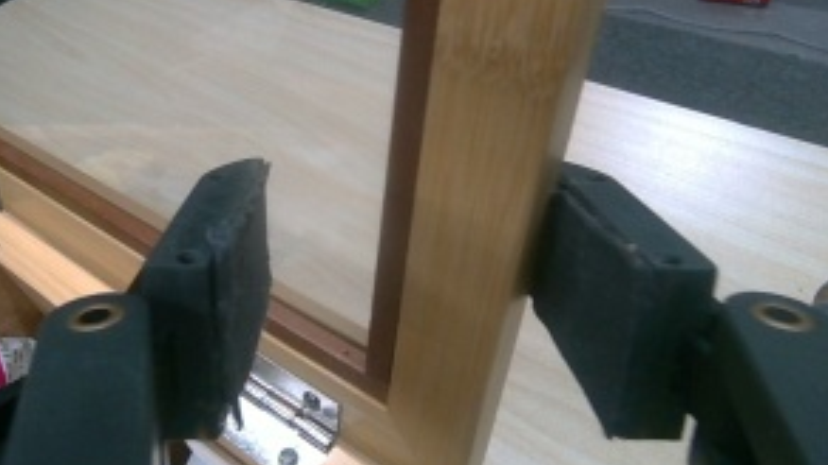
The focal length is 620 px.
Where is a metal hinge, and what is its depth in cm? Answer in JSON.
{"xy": [284, 435], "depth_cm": 13.4}
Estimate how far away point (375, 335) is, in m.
0.114
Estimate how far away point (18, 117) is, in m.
0.191
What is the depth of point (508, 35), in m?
0.078
